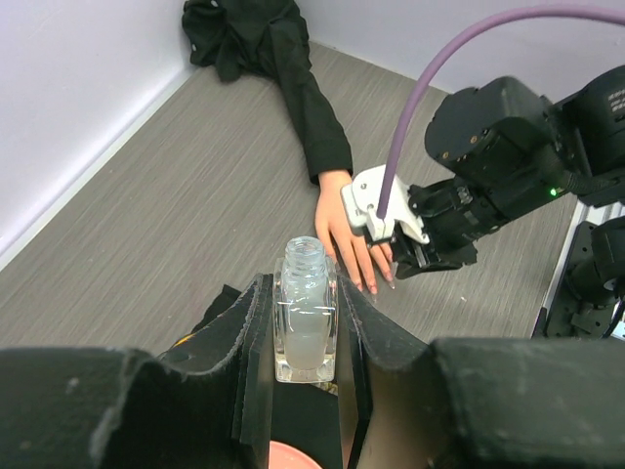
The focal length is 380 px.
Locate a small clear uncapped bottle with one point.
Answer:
(306, 322)

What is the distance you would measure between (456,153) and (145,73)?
0.63 m

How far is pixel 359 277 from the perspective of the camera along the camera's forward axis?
530mm

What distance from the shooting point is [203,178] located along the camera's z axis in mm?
625

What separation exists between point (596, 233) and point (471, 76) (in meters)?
0.36

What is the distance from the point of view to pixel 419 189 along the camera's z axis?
35.0 cm

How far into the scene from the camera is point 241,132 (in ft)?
2.18

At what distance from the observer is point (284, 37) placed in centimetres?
65.3

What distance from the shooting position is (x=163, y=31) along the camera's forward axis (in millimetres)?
677

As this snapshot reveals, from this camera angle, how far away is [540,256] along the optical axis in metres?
0.55

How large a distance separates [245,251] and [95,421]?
54.1cm

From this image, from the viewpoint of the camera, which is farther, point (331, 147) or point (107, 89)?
point (107, 89)

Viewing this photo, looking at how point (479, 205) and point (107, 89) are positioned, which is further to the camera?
point (107, 89)

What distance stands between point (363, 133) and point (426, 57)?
0.19 meters

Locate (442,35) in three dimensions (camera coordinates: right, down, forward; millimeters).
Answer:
(220, -341, 645)

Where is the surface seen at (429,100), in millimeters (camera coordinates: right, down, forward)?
(209, -246, 689)

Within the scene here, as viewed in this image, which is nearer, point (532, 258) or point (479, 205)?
point (479, 205)

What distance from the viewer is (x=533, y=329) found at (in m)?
0.51
